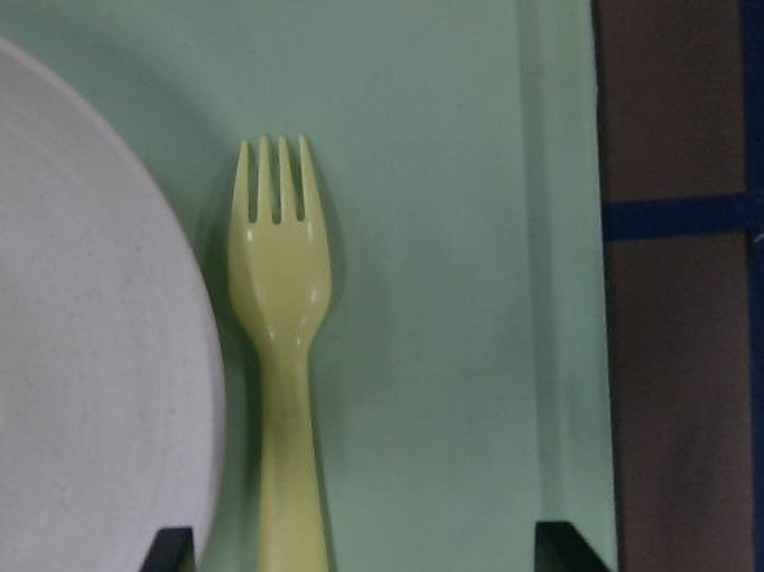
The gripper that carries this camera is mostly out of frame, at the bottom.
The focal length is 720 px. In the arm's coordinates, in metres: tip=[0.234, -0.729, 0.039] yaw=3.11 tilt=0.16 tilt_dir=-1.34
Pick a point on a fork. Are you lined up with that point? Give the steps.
Fork: pixel (279, 247)
Where the gripper would land: (359, 518)
Gap right in the image ≈ -0.019 m
Gap up in the image ≈ 0.071 m
Image right, in the arm's axes = (cos(yaw), sin(yaw)) = (cos(3.11), sin(3.11)) = (-1.000, 0.032)
Image up, in the arm's axes = (-sin(yaw), cos(yaw)) = (-0.032, -1.000)
Move = gap right × image right + gap up × image up = -0.019 × (-1.000, 0.032) + 0.071 × (-0.032, -1.000) = (0.017, -0.072) m
Goal = tip + move = (0.234, -0.729) + (0.017, -0.072) = (0.251, -0.801) m
Distance to move = √(0.017² + (-0.072)²) = 0.074 m
Lined up (within 0.02 m)? 0.074 ≥ 0.02, so no
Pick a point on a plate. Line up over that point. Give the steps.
Plate: pixel (75, 394)
Where the gripper would land: (359, 518)
Gap right in the image ≈ -0.075 m
Gap up in the image ≈ 0.035 m
Image right, in the arm's axes = (cos(yaw), sin(yaw)) = (cos(3.11), sin(3.11)) = (-1.000, 0.032)
Image up, in the arm's axes = (-sin(yaw), cos(yaw)) = (-0.032, -1.000)
Move = gap right × image right + gap up × image up = -0.075 × (-1.000, 0.032) + 0.035 × (-0.032, -1.000) = (0.074, -0.037) m
Goal = tip + move = (0.234, -0.729) + (0.074, -0.037) = (0.308, -0.766) m
Distance to move = √(0.074² + (-0.037)²) = 0.083 m
Already lined up (within 0.02 m)? 0.083 ≥ 0.02, so no
